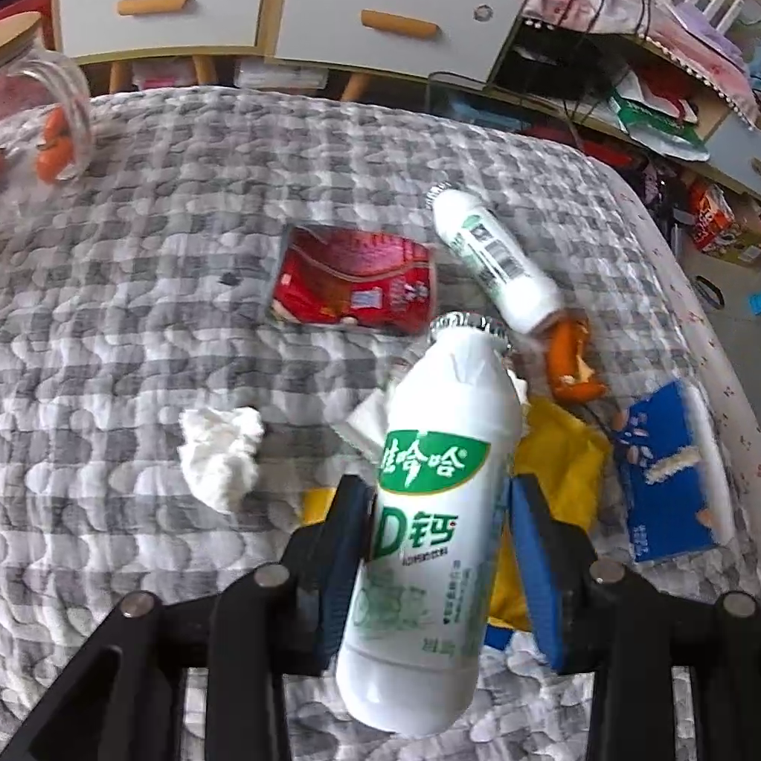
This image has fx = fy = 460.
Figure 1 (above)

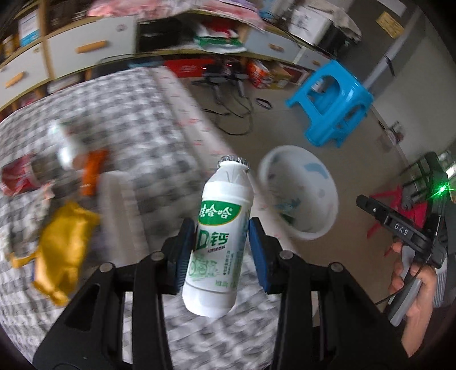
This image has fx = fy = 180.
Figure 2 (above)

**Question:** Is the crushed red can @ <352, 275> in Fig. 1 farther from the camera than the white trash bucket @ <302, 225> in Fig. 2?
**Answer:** no

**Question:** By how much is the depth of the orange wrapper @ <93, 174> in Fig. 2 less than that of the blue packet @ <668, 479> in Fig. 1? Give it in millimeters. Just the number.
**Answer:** 46

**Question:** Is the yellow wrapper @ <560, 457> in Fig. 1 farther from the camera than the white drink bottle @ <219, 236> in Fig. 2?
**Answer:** yes

